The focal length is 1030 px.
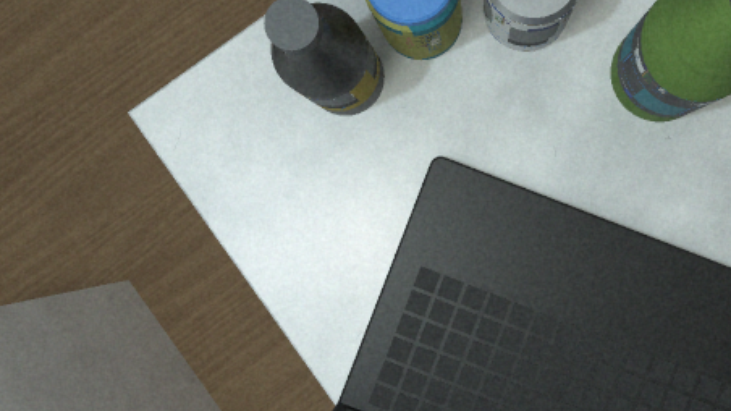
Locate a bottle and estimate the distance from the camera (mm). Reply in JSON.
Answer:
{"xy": [704, 39], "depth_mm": 551}

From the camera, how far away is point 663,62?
0.591 m

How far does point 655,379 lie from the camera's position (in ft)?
2.504

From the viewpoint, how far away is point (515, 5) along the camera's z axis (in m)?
0.668

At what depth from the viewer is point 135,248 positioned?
65.81 inches

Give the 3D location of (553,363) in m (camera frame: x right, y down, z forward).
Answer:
(0.142, 0.119, 0.772)

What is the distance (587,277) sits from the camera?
770 millimetres

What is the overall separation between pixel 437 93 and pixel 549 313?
0.189 m

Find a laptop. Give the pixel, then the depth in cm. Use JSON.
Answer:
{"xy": [550, 402], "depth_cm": 77.2}

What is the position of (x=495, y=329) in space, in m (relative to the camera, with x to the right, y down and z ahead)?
(0.099, 0.094, 0.777)

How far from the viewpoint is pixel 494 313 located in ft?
2.549

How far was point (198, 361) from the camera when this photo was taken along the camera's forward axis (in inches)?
65.36

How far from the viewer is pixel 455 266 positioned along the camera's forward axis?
78.1 cm
